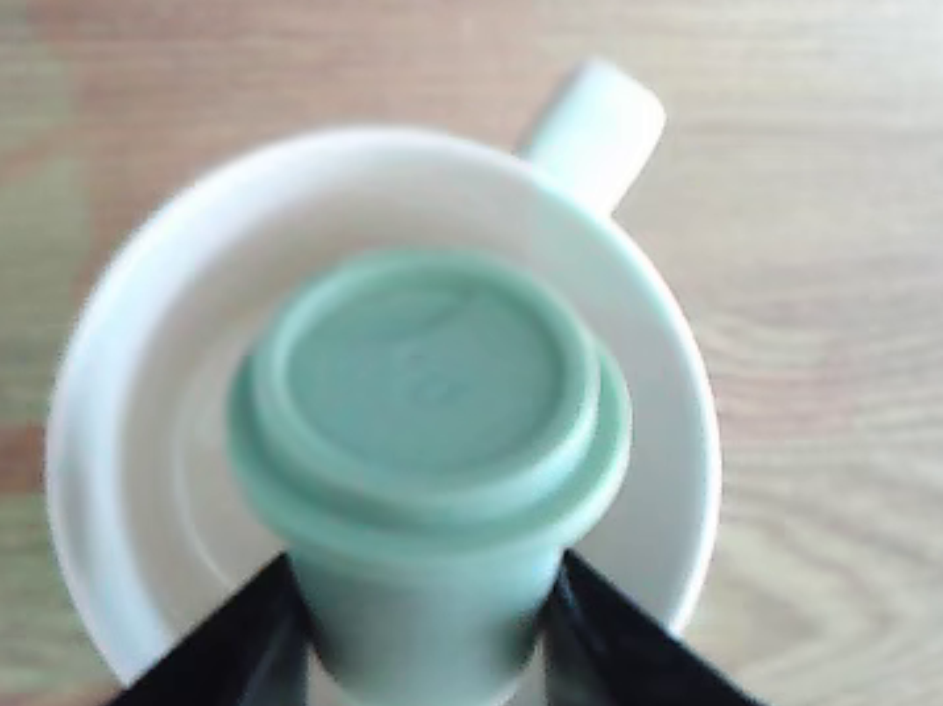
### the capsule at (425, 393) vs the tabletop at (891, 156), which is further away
The tabletop

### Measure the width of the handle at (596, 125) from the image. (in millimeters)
~16 mm

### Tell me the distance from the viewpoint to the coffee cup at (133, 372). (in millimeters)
~164 mm

